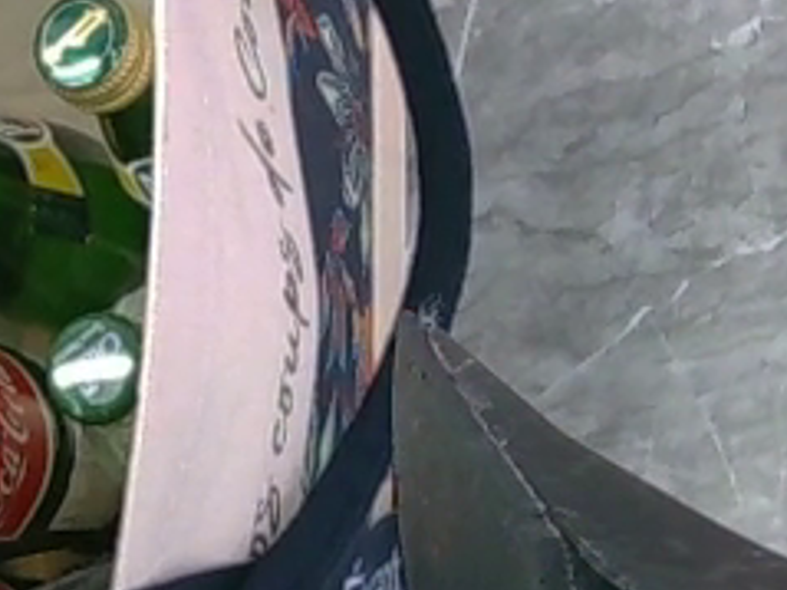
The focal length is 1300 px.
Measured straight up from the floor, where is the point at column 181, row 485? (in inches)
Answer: 9.5
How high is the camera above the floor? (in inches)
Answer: 17.9
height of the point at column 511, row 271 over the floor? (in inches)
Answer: 0.0
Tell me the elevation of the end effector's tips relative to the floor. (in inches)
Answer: 12.4
